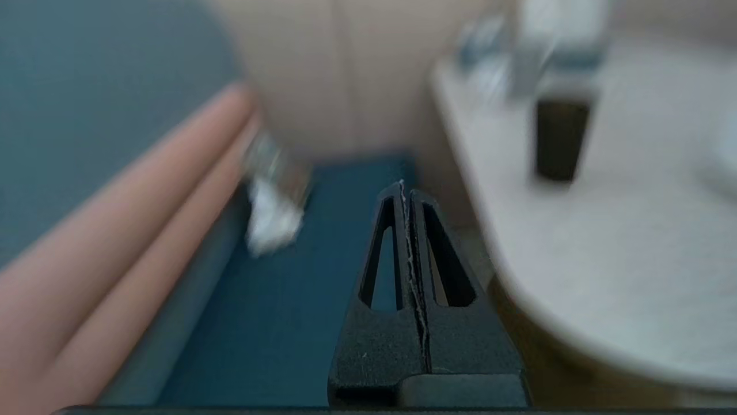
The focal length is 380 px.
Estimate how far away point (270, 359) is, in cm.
72.0
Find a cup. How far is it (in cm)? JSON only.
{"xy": [559, 138], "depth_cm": 47.7}
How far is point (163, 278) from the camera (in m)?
0.670
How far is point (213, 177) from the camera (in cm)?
90.4
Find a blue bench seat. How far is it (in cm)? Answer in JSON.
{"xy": [276, 323], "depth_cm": 79.4}
